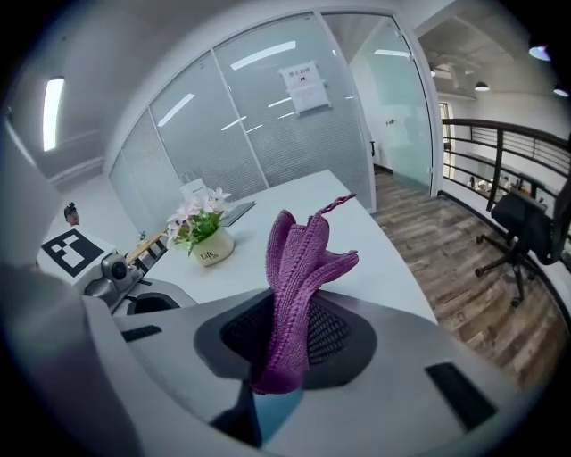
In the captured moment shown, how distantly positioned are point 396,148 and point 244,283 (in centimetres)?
283.6

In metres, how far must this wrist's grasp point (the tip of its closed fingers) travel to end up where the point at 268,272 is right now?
0.016

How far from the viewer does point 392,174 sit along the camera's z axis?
2.241 m

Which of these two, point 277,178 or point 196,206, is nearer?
point 196,206

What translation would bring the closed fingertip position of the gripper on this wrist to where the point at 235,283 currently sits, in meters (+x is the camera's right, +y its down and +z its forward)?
(-0.108, 0.075, 0.160)

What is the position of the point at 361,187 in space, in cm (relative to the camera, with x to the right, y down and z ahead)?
(81.9, -40.6, 137.5)

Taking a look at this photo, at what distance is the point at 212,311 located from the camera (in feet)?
0.201

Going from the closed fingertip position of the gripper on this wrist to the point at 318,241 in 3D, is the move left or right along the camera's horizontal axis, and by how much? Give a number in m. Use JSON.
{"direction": "right", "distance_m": 0.030}

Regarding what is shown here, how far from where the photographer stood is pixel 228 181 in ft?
4.777

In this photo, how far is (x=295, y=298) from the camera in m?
0.089

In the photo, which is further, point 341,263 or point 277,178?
point 277,178

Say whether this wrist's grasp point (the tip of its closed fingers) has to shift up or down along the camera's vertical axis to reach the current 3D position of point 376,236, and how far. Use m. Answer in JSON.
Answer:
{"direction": "up", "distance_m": 0.030}

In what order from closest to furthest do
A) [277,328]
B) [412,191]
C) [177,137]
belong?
[277,328], [177,137], [412,191]

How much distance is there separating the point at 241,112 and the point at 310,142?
0.770 metres

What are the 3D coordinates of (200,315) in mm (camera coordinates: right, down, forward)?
(-45, 46, 53)

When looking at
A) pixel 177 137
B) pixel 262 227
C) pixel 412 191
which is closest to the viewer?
pixel 262 227

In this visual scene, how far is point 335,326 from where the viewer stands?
6.1cm

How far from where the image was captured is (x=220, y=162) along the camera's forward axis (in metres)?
1.350

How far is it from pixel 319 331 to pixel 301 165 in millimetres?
1425

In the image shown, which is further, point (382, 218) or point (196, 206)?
point (382, 218)

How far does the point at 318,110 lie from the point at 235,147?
925 mm

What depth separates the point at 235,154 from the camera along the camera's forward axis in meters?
1.303

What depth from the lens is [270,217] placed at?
49.4cm

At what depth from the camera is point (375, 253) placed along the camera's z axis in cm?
20.4

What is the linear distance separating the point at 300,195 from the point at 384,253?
440 mm

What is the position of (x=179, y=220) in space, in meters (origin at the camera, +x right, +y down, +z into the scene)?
(-0.265, -0.008, 0.277)

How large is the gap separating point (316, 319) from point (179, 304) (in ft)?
0.421
